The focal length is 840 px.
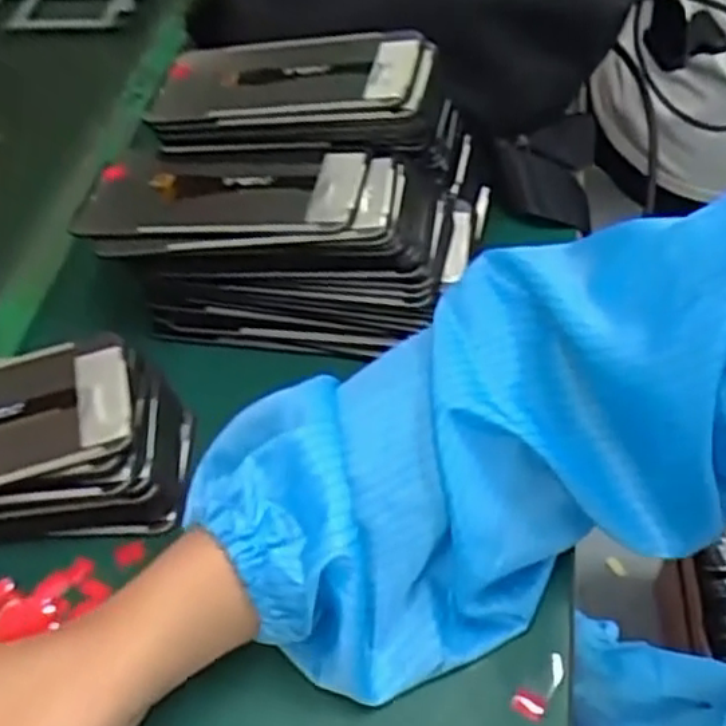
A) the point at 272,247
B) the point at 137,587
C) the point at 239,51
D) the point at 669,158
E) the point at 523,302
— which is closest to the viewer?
the point at 137,587

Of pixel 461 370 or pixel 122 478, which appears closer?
pixel 461 370

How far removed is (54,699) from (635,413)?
0.23 meters

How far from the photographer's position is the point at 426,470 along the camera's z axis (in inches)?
13.23

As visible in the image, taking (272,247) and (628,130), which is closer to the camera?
(272,247)

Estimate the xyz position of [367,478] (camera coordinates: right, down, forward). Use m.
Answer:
(0.002, 0.045, 0.327)

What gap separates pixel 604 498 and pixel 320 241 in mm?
183

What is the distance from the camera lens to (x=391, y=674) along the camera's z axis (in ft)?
1.11

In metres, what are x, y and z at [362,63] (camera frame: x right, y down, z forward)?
(0.000, -0.165, 0.464)

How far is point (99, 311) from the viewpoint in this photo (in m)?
0.47

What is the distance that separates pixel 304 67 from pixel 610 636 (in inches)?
17.43

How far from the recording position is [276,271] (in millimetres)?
432

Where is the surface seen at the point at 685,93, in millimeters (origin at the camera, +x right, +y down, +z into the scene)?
(293, -245, 768)

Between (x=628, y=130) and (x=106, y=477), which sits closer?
(x=106, y=477)

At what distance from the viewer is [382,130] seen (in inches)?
17.43

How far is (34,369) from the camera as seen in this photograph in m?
0.41

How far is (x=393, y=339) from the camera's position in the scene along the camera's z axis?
44.9cm

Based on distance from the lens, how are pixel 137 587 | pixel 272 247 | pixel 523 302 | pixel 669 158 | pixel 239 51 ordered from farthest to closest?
pixel 669 158, pixel 239 51, pixel 272 247, pixel 523 302, pixel 137 587

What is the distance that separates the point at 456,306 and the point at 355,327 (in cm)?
10.3

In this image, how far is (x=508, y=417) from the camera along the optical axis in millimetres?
325

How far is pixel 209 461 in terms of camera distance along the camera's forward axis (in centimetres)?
35.7

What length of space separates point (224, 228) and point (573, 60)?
237mm

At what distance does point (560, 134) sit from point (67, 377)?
1.090ft
